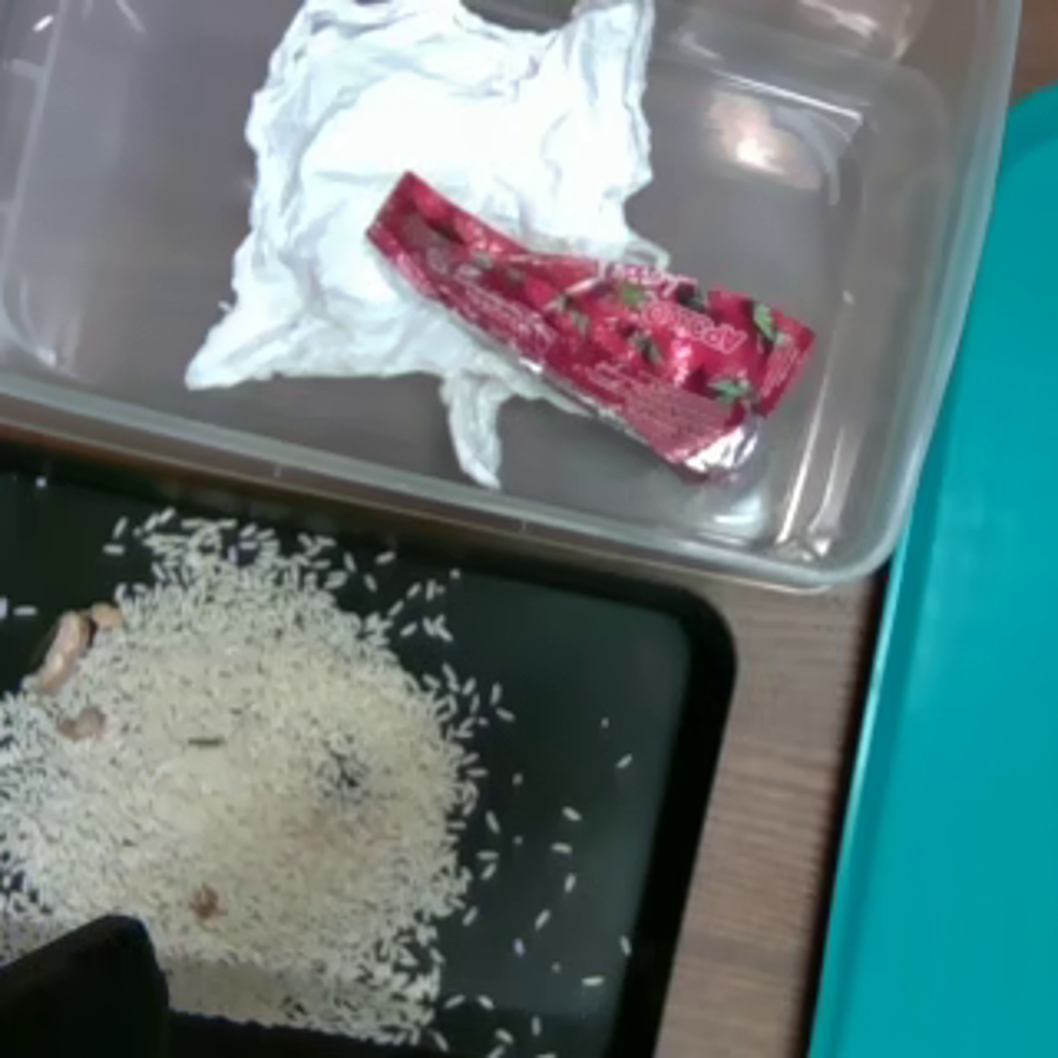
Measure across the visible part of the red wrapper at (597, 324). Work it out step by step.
Real span: about 13.3 cm
Opposite edges: (379, 215), (772, 412)
Span in the image = sqrt((772 - 379)^2 + (412 - 215)^2) = 440 px
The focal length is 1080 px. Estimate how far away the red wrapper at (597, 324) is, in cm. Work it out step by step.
Distance from the camera = focal length * real span / span in the image = 1080 * 13.3 / 440 = 32.6 cm
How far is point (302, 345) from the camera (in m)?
0.339
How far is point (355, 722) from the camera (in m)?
0.366
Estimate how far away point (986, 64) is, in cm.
28.2
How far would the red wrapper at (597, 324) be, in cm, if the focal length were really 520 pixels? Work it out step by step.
Distance from the camera = focal length * real span / span in the image = 520 * 13.3 / 440 = 15.7 cm
